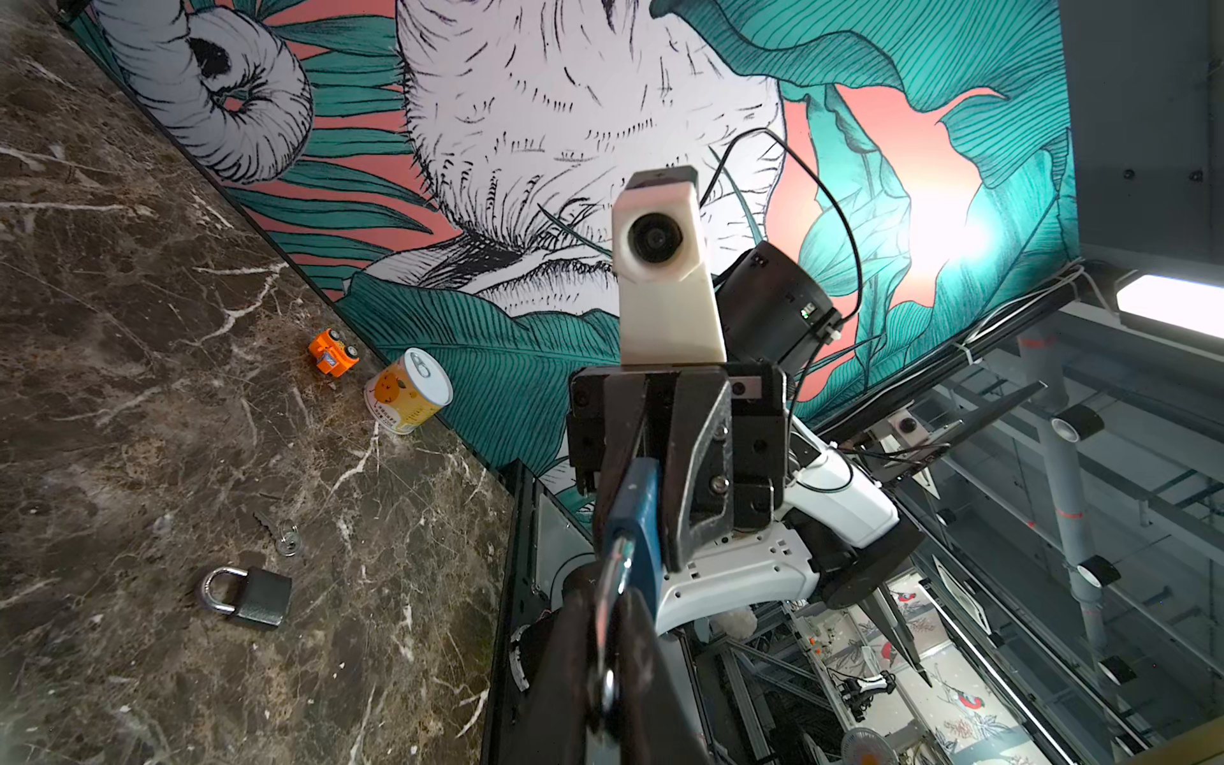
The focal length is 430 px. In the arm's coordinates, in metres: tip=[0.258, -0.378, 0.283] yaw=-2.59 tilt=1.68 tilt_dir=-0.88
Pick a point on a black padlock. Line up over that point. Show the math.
Black padlock: at (257, 609)
Where the gripper would land: (595, 617)
Offset right in the image ≈ -0.020 m
Offset up in the image ≈ 0.149 m
Image right, in the arm's axes = (cos(yaw), sin(yaw)) = (cos(-2.59), sin(-2.59)) = (-0.852, -0.524)
Image up, in the arm's axes = (-sin(yaw), cos(yaw)) = (0.524, -0.852)
Move = offset right × image right + offset up × image up = -0.020 × (-0.852, -0.524) + 0.149 × (0.524, -0.852) = (0.095, -0.116) m
New position = tip + move = (0.258, -0.378) + (0.095, -0.116) = (0.353, -0.494) m
Length of the move = √(0.095² + (-0.116)²) = 0.150 m
Lined up already (within 0.02 m)? 0.150 ≥ 0.02, so no
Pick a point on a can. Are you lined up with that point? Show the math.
Can: at (410, 389)
Where the gripper would land: (595, 617)
Offset right in the image ≈ -0.059 m
Offset up in the image ≈ 0.377 m
Image right, in the arm's axes = (cos(yaw), sin(yaw)) = (cos(-2.59), sin(-2.59)) = (-0.852, -0.524)
Image up, in the arm's axes = (-sin(yaw), cos(yaw)) = (0.524, -0.852)
Move = offset right × image right + offset up × image up = -0.059 × (-0.852, -0.524) + 0.377 × (0.524, -0.852) = (0.248, -0.290) m
New position = tip + move = (0.258, -0.378) + (0.248, -0.290) = (0.506, -0.668) m
Length of the move = √(0.248² + (-0.290)²) = 0.382 m
Lined up (within 0.02 m)? 0.382 ≥ 0.02, so no
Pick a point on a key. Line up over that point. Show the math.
Key: at (287, 537)
Where the gripper would land: (595, 617)
Offset right in the image ≈ -0.037 m
Offset up in the image ≈ 0.205 m
Image right, in the arm's axes = (cos(yaw), sin(yaw)) = (cos(-2.59), sin(-2.59)) = (-0.852, -0.524)
Image up, in the arm's axes = (-sin(yaw), cos(yaw)) = (0.524, -0.852)
Move = offset right × image right + offset up × image up = -0.037 × (-0.852, -0.524) + 0.205 × (0.524, -0.852) = (0.139, -0.155) m
New position = tip + move = (0.258, -0.378) + (0.139, -0.155) = (0.397, -0.533) m
Length of the move = √(0.139² + (-0.155)²) = 0.208 m
Lined up already (within 0.02 m)? 0.208 ≥ 0.02, so no
